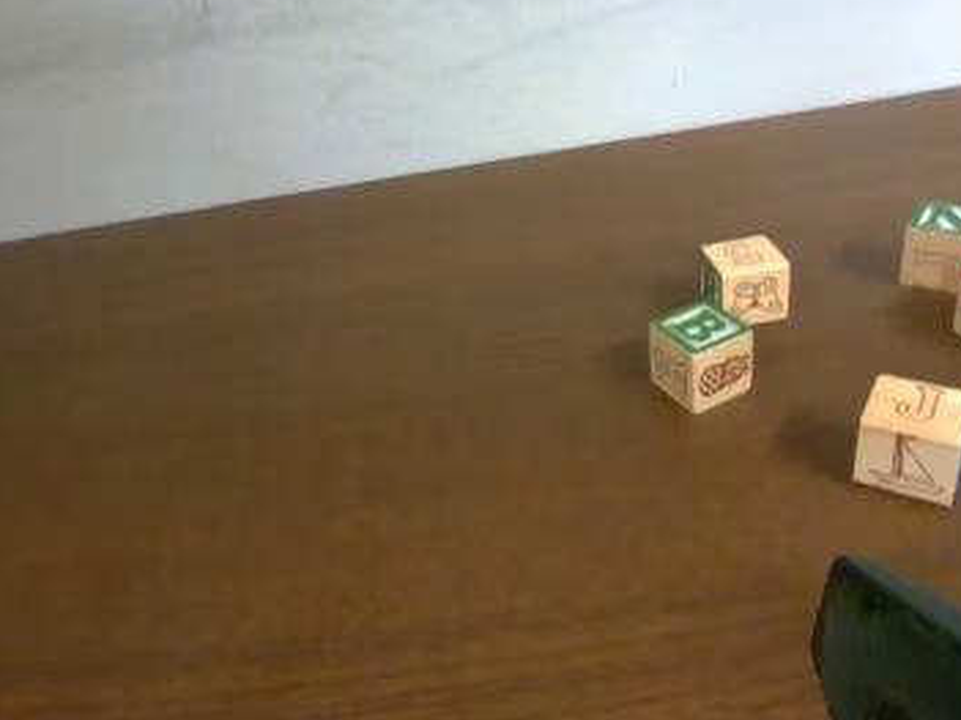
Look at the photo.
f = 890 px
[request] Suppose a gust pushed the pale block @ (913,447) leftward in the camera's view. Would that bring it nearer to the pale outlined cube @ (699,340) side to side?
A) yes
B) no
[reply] A
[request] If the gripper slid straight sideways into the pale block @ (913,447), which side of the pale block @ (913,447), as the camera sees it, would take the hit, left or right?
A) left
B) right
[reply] A
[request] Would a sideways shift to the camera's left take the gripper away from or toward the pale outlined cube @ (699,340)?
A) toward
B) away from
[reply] B
